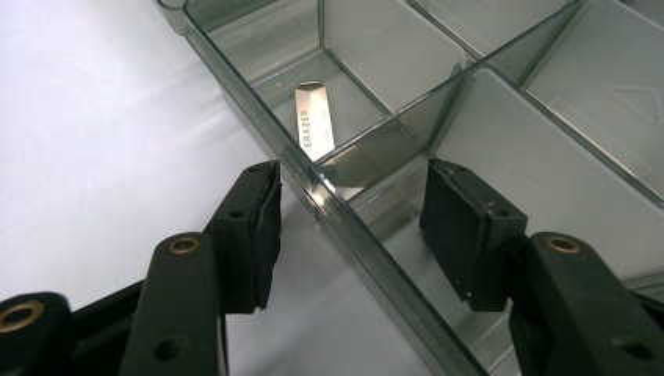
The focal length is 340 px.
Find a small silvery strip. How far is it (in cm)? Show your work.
Position in the image: (313, 121)
Endpoints: (297, 122), (330, 117)
Size in the image = sqrt((330 - 297)^2 + (122 - 117)^2) = 33 px
True size: about 1.2 cm
Distance = focal length * true size / size in the image = 340 * 1.2 / 33 = 12.4 cm
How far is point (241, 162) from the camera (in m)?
0.120
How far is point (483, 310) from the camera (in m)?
0.070
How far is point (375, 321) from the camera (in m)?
0.098
